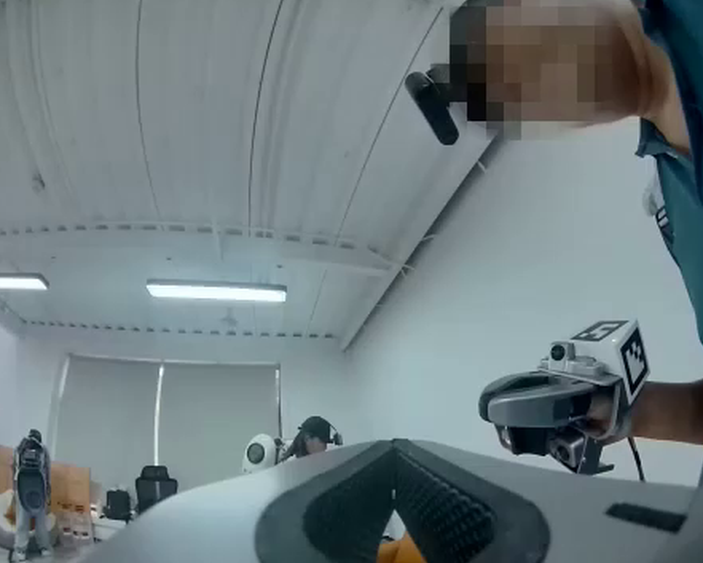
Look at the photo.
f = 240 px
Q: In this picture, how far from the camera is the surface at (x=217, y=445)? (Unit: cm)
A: roughly 259.5 centimetres
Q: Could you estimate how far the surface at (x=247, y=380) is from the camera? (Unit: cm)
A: roughly 318.3 centimetres
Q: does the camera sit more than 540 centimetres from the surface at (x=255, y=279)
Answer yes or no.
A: no
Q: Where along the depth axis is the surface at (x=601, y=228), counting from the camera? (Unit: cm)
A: roughly 75.8 centimetres
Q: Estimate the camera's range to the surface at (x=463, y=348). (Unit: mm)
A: roughly 1527 millimetres
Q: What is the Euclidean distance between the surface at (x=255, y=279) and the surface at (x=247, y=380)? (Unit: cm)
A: roughly 170.7 centimetres
